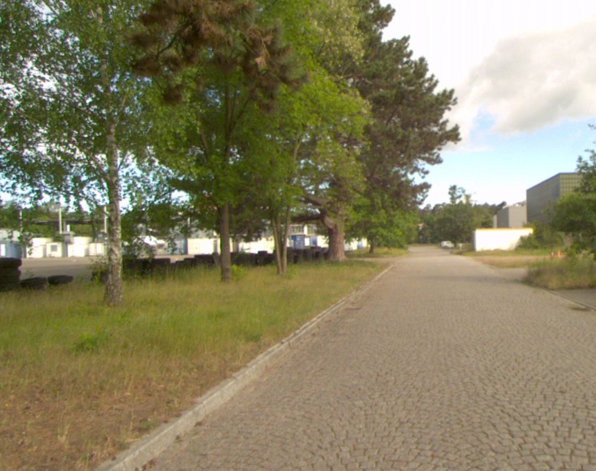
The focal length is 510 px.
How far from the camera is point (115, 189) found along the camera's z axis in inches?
483

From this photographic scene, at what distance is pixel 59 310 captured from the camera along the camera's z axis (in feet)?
39.3

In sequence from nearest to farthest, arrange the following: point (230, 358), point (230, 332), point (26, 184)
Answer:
point (230, 358) → point (230, 332) → point (26, 184)

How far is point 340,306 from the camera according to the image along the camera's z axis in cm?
1331

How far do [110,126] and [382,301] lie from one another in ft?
26.0

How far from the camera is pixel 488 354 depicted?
6944 mm

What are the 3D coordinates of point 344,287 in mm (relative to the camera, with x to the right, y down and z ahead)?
(1738, 1718, 17020)

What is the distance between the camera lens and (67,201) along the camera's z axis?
12.6m

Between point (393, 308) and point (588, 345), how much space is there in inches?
239

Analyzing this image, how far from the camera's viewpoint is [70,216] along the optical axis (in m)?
13.4

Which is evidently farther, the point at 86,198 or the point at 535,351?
the point at 86,198

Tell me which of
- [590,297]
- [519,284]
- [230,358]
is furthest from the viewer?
[519,284]

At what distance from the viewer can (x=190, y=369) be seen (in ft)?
20.9

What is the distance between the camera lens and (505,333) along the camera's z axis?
8.46 m

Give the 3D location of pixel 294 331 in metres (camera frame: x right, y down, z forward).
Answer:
(0.06, 1.74, 9.42)

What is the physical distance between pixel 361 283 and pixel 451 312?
289 inches

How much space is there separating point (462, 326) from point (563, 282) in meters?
8.05

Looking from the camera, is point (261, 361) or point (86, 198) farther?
point (86, 198)

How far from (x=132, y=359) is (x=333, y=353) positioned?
2.92 metres

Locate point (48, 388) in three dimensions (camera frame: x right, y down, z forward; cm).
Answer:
(-232, 151, 570)

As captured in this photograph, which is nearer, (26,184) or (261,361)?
(261,361)

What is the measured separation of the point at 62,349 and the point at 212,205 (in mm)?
8792

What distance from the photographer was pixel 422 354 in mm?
7320
